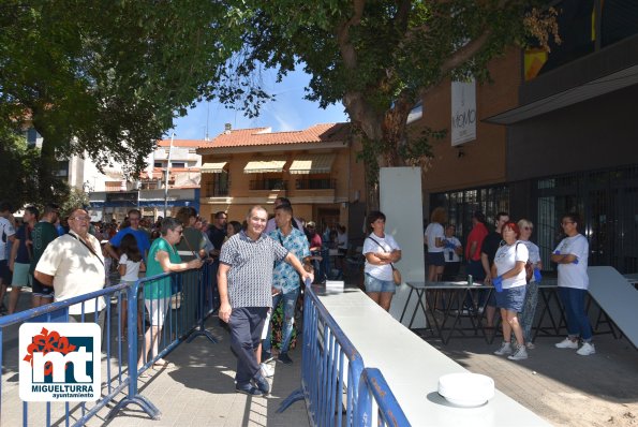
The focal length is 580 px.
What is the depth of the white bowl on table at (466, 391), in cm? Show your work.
Edge pixels: (437, 389), (495, 389)
True size ≈ 25.9 cm
Size in pixels = 495 − 437 = 58 px
Depth = focal length × true size / size in pixels = 580 × 25.9 / 58 = 259.0 cm
